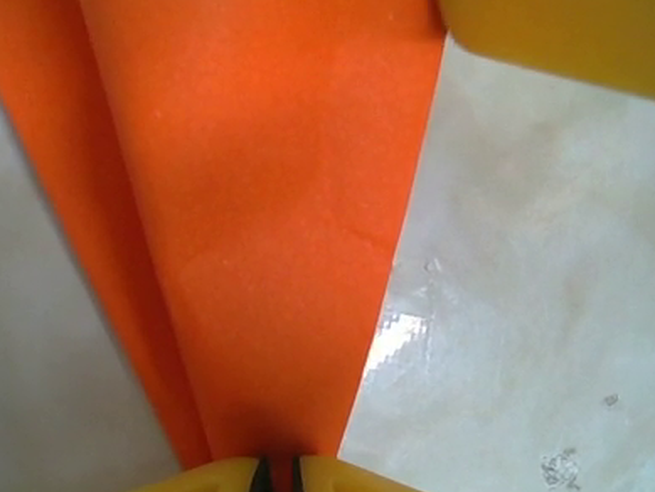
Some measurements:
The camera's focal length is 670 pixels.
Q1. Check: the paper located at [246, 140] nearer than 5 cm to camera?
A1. No.

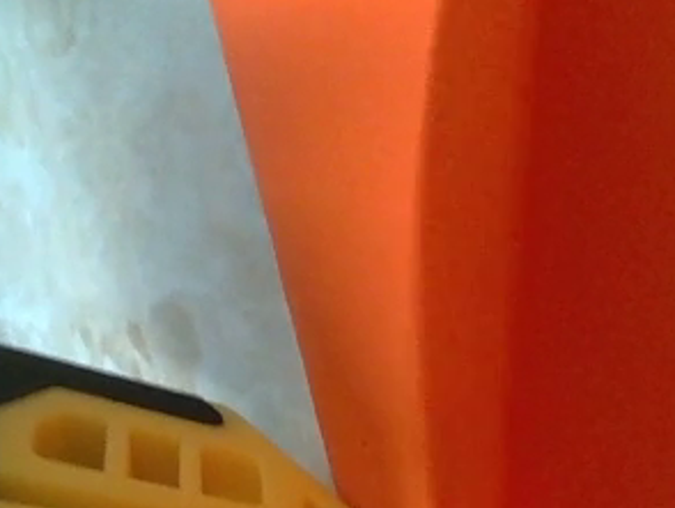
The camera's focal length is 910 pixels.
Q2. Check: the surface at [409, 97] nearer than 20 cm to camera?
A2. Yes.

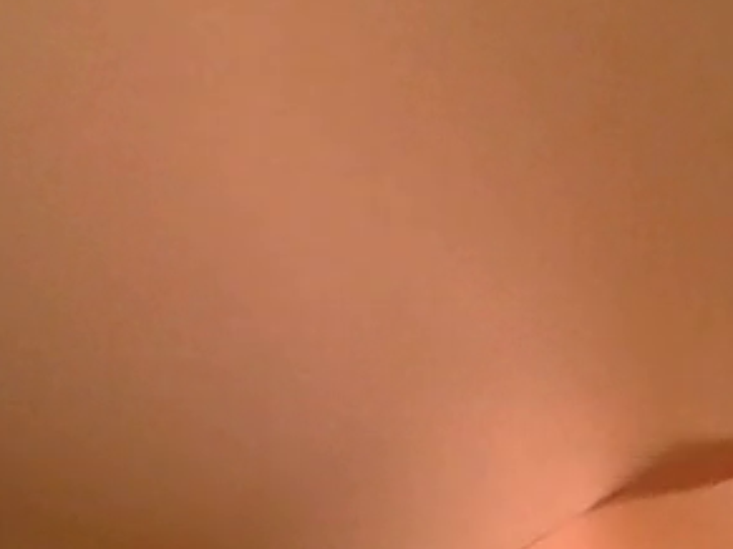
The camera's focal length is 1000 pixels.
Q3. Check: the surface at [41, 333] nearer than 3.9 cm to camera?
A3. No.

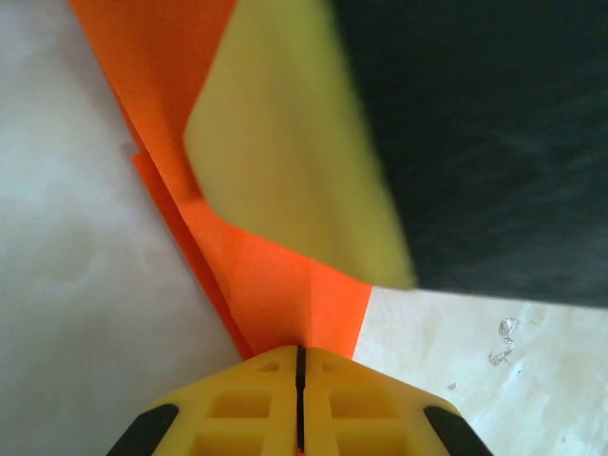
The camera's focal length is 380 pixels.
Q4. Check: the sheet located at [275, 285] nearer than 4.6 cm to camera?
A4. No.

